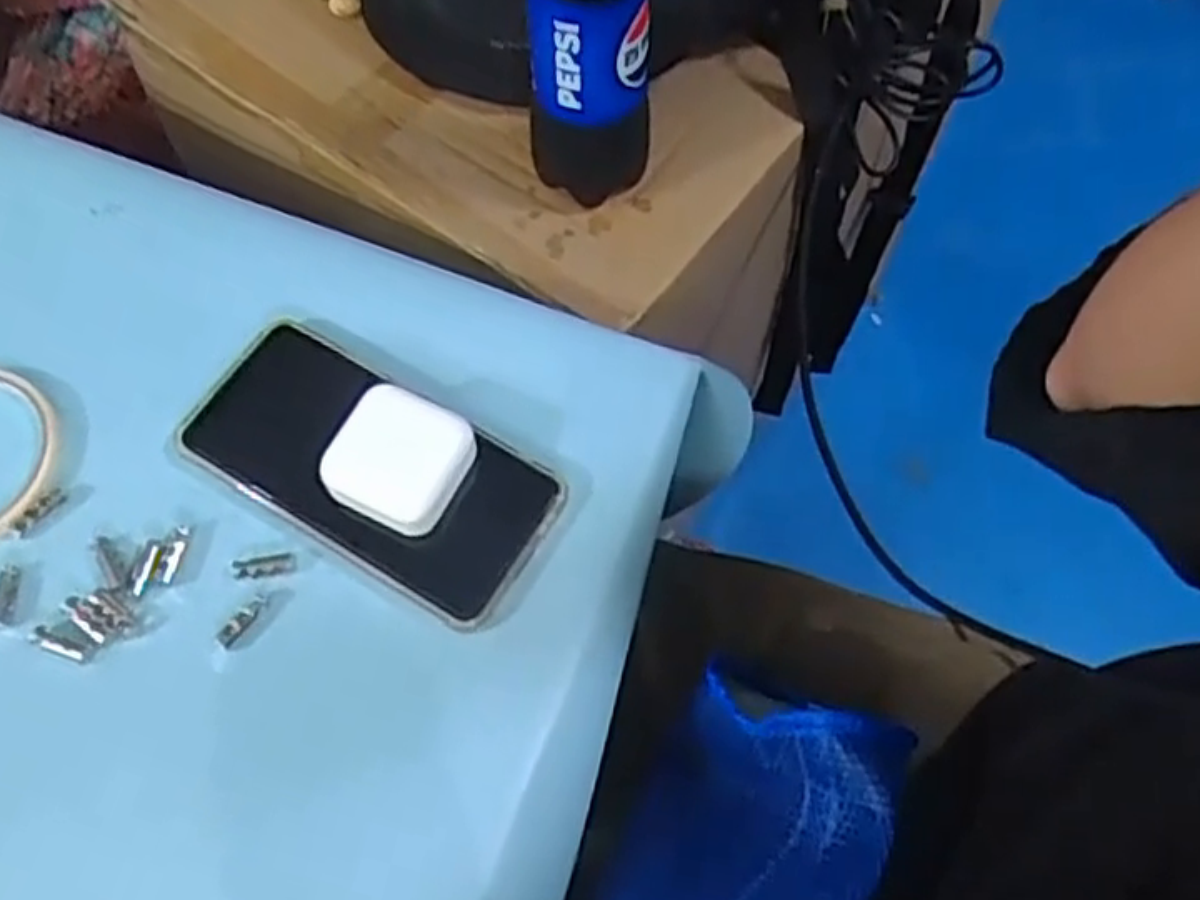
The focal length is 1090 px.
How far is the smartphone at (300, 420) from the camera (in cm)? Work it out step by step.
Opposite edges: (227, 375), (522, 562)
Physical span across the line of sight ≈ 15.4 cm
Apparent span = √((522 − 227)² + (562 − 375)²) = 349 px
Distance from the camera = focal length × physical span / apparent span = 1090 × 15.4 / 349 = 48.1 cm
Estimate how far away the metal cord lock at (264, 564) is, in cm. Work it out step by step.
Opposite edges: (232, 571), (296, 561)
Physical span across the line of sight ≈ 2.8 cm
Apparent span = √((296 − 232)² + (571 − 561)²) = 65 px
Distance from the camera = focal length × physical span / apparent span = 1090 × 2.8 / 65 = 47.0 cm
